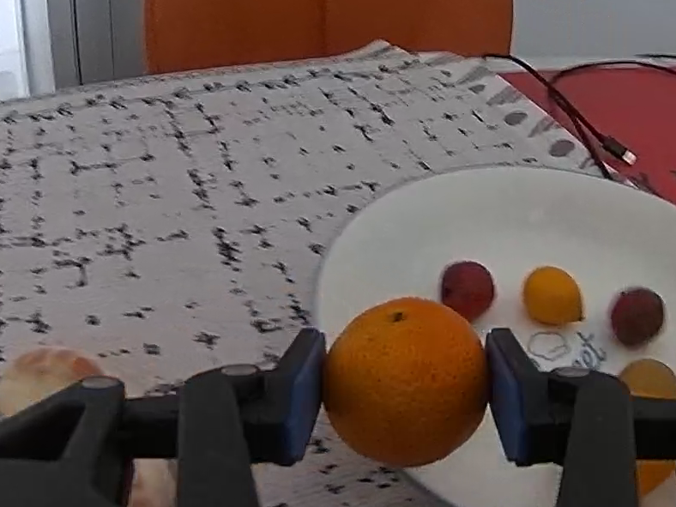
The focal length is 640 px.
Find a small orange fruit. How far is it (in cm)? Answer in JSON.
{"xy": [552, 294], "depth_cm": 25.9}
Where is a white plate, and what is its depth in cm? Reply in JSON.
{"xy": [513, 220], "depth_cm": 29.9}
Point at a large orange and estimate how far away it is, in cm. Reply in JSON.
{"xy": [408, 368], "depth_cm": 12.3}
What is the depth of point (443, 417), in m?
0.122
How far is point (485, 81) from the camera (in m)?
0.482
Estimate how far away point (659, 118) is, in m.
0.508
